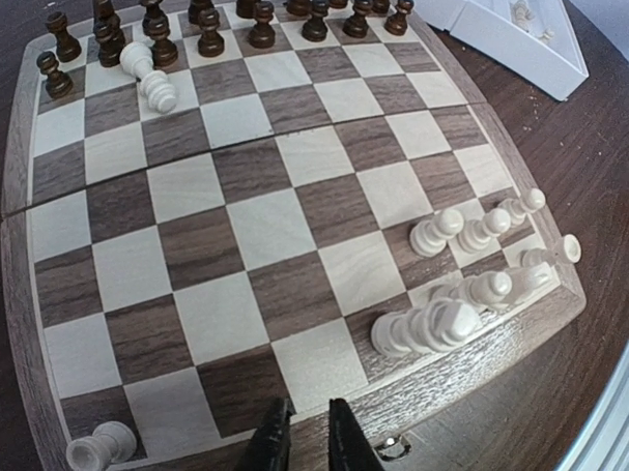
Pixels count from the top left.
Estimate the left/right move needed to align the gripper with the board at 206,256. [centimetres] The arm's lateral step to align the jaws with the board at 206,256 is 4.2 centimetres to the left.
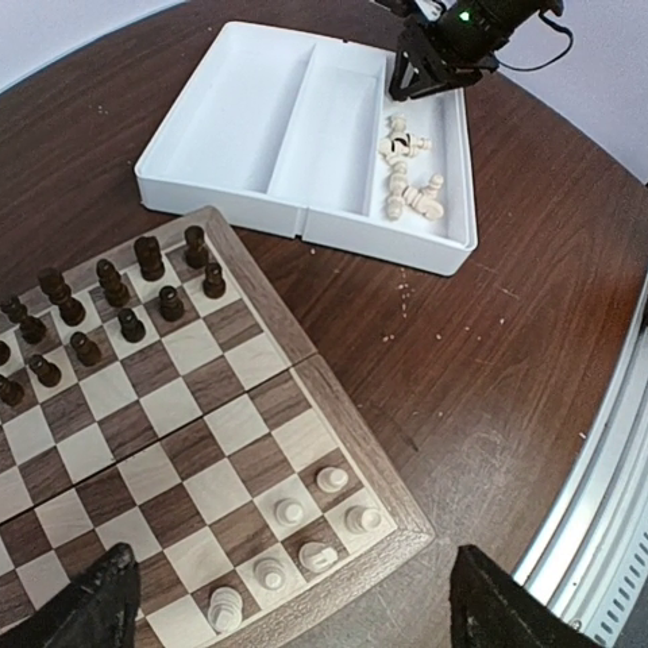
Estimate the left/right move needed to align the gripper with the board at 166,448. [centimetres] The arm's lateral step to align the jaws with the board at 166,448 is 7.7 centimetres to the left.
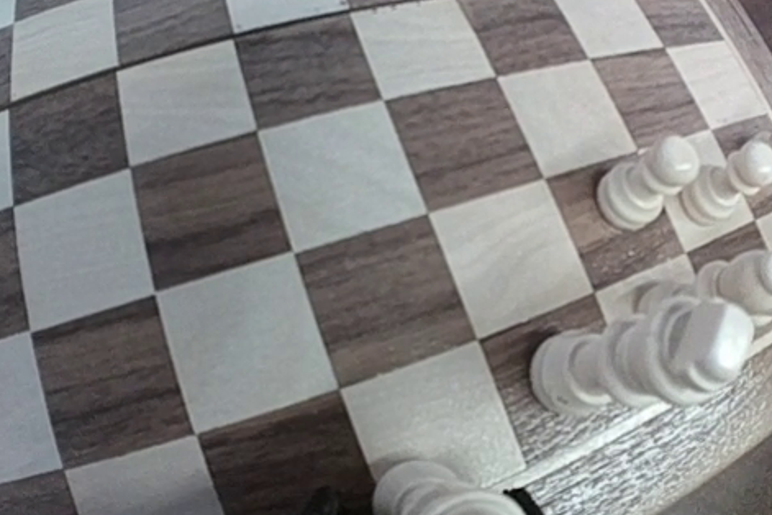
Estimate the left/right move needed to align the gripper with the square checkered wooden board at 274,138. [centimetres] The arm's lateral step to align the jaws with the square checkered wooden board at 274,138 is 3.4 centimetres to the left.
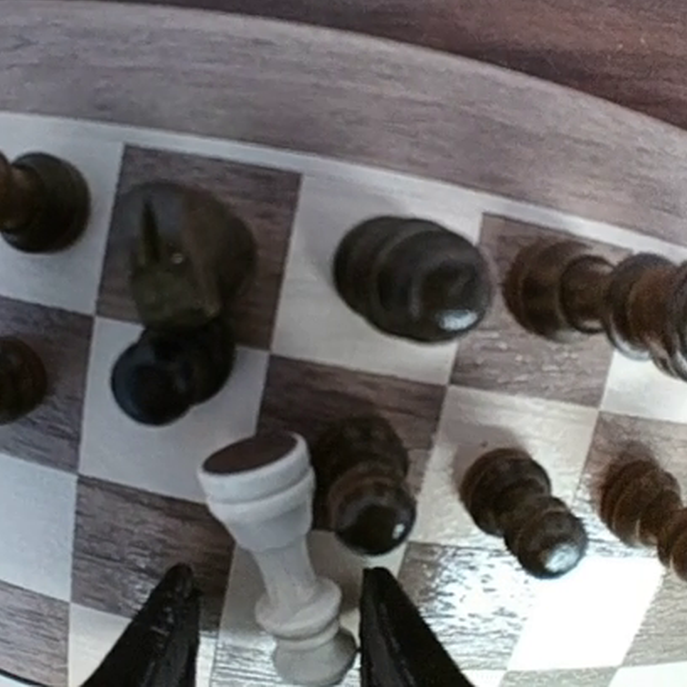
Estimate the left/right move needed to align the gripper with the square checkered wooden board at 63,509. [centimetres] The arm's lateral step to align the jaws with the square checkered wooden board at 63,509 is 4.1 centimetres to the left.
